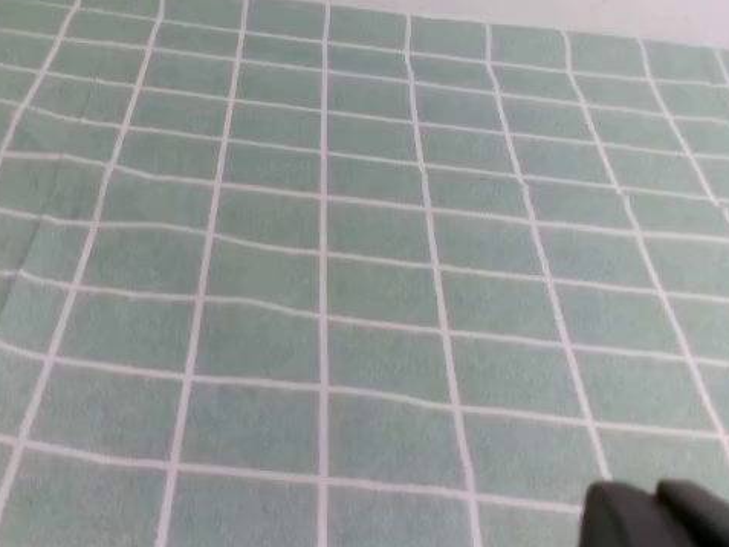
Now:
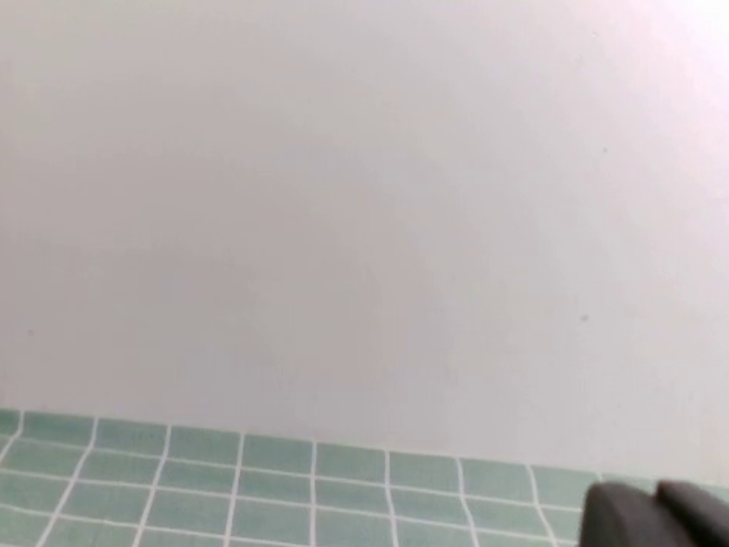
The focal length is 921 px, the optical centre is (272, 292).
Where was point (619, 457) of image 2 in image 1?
[665, 22]
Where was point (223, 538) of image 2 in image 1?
[228, 100]
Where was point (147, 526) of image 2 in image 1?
[144, 86]
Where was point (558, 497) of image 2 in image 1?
[595, 63]
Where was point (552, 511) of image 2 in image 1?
[587, 79]
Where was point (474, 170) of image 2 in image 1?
out of view
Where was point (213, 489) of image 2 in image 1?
[215, 52]
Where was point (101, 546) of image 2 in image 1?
[95, 103]
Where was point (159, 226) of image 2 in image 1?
out of view
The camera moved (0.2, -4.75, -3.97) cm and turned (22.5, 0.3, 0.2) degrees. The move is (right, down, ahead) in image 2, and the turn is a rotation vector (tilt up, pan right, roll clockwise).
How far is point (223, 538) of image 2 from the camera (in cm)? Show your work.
Same point in image 1: (228, 100)
Lens distortion: small
With the camera's turn undone = (228, 100) rotated by (-22.5, -0.3, -0.2) degrees = (223, 467)
Disparity in y = 467 - 538 = -71 px
Pixels from centre = 467 - 292 = 175 px
Depth = (focal length * move down - pixels from centre * move ahead) / disparity = (921 * (-4.75) - 175 * (-3.97)) / (-71) = (-4374.75 - (-694.75)) / (-71) = -3680 / (-71) = 51.8 cm
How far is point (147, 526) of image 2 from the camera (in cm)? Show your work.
Same point in image 1: (144, 86)
Lens distortion: small
With the camera's turn undone = (144, 86) rotated by (-22.5, -0.3, -0.2) degrees = (140, 453)
Disparity in y = 453 - 526 = -73 px
Pixels from centre = 453 - 292 = 161 px
Depth = (focal length * move down - pixels from centre * move ahead) / disparity = (921 * (-4.75) - 161 * (-3.97)) / (-73) = (-4374.75 - (-639.17)) / (-73) = -3735.58 / (-73) = 51.2 cm
